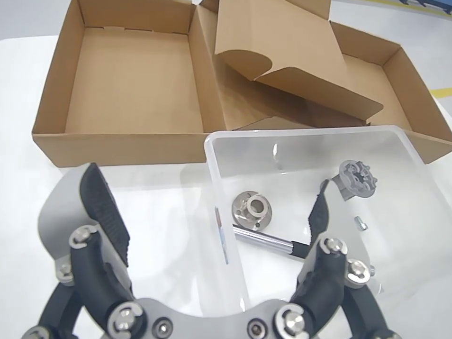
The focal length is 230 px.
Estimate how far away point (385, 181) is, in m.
0.340
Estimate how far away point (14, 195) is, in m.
0.281
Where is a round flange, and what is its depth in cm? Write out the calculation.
Pixel: (252, 212)
Endpoints: (233, 201), (270, 220)
Size in the image = √((270 − 233)² + (220 − 201)²) = 42 px
Real size ≈ 5.6 cm
Depth = focal length × real size ÷ size in the image = 230 × 5.6 ÷ 42 = 30.7 cm
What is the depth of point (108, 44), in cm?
41.8
